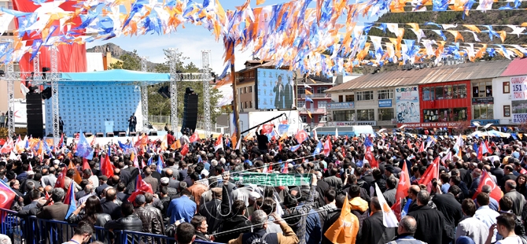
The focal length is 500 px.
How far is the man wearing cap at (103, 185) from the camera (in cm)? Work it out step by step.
Edge pixels: (104, 175), (99, 196)
Actual size ≈ 37.7 cm
Apparent size = √((104 - 99)² + (196 - 175)²) = 22 px
Depth = focal length × actual size / apparent size = 500 × 37.7 / 22 = 856.8 cm
